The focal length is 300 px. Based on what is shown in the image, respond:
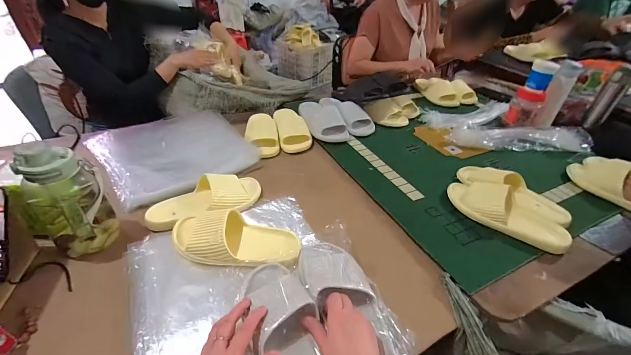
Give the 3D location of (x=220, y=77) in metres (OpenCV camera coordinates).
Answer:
(-0.352, -0.372, 1.101)

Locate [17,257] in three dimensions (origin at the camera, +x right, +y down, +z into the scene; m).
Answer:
(-0.510, 0.137, 0.506)

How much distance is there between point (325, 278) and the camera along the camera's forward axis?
47.9 centimetres

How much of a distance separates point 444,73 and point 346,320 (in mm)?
1968

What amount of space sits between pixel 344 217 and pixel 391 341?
0.266 meters

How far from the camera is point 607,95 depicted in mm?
1011

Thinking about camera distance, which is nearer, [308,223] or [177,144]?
[308,223]

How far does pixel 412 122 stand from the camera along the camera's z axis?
1.081 metres

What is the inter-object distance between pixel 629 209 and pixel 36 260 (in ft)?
4.169

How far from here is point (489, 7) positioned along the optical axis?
1653mm

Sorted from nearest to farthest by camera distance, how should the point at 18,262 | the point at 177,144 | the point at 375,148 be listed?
the point at 18,262 < the point at 177,144 < the point at 375,148

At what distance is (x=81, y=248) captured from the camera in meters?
0.559

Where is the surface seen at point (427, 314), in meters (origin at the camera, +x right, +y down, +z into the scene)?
(0.190, 0.232, 0.502)

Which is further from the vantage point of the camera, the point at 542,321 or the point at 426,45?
the point at 426,45

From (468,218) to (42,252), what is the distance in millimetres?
872

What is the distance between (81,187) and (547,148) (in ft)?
3.994

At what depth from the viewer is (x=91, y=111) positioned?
1.080m

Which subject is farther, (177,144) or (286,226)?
(177,144)

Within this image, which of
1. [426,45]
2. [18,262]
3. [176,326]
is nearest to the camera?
[176,326]

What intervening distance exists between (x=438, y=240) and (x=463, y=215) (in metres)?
0.089

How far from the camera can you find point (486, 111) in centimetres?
119.7

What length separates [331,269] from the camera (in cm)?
49.5

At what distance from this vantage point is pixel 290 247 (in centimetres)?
56.1
